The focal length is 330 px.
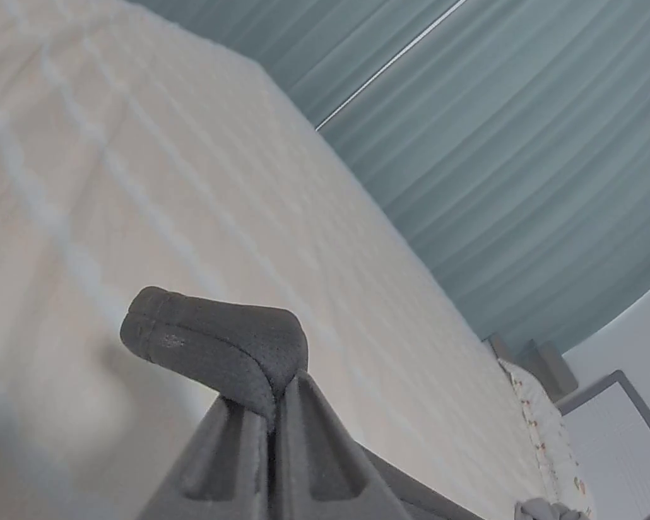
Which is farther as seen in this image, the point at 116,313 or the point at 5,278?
the point at 116,313

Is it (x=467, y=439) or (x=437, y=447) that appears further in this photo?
(x=467, y=439)

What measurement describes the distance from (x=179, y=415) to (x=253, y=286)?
127 mm

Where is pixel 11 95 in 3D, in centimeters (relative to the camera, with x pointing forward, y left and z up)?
(13.2, 20.1, 10.0)

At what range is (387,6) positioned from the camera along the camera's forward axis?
102.8 cm

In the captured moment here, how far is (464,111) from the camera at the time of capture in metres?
1.171

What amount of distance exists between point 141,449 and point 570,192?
164.7cm

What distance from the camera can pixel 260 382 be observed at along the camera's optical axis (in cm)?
8.0

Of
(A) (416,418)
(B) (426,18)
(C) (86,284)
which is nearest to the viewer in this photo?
(C) (86,284)

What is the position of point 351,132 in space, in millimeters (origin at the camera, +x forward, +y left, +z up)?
(1255, -118, 504)

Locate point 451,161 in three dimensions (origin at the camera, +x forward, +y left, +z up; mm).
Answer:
(1260, -519, 378)

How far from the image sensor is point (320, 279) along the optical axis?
37.3cm

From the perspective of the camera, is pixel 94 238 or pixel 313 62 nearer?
pixel 94 238

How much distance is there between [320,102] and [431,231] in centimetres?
71.3

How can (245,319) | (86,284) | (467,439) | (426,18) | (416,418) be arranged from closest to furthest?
(245,319) < (86,284) < (416,418) < (467,439) < (426,18)

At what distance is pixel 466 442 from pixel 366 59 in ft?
4.054

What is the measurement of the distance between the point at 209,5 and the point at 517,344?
86.33 inches

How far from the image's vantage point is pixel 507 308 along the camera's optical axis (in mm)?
1516

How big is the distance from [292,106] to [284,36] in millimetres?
457

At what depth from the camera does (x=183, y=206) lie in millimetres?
238

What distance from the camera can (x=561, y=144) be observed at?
1172mm

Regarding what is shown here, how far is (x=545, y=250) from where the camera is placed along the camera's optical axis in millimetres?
1373

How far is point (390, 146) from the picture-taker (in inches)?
49.61
